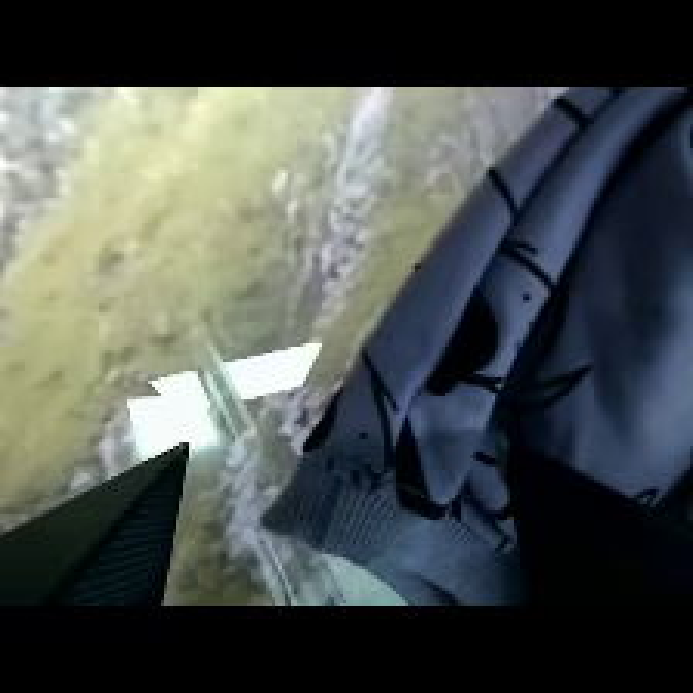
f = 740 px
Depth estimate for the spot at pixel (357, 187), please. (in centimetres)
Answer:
16.1 cm
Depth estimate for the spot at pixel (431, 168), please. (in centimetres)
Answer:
16.6 cm
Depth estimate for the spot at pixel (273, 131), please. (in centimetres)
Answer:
14.9 cm
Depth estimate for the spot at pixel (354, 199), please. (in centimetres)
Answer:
16.3 cm
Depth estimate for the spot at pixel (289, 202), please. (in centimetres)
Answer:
15.8 cm
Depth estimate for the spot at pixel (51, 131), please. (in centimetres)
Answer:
13.4 cm
